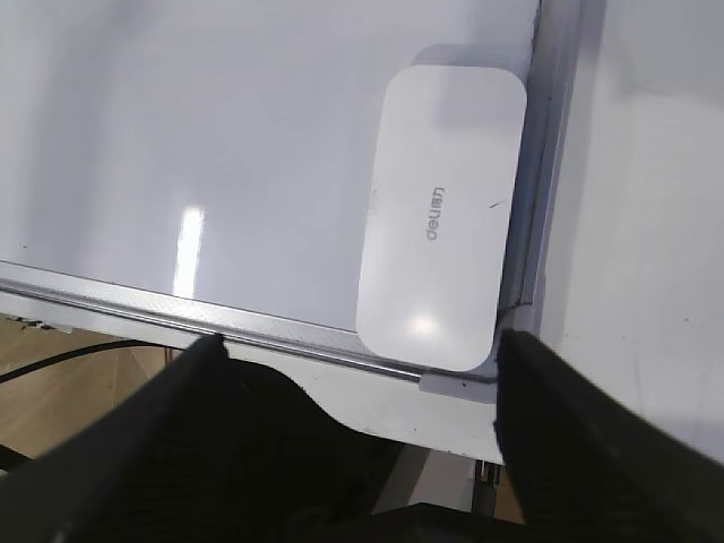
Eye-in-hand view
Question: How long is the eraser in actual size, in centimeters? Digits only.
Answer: 13.1

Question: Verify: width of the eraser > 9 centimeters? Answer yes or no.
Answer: no

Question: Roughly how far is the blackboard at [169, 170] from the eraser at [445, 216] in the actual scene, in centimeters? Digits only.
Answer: 16.3

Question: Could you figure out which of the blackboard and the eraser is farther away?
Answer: blackboard

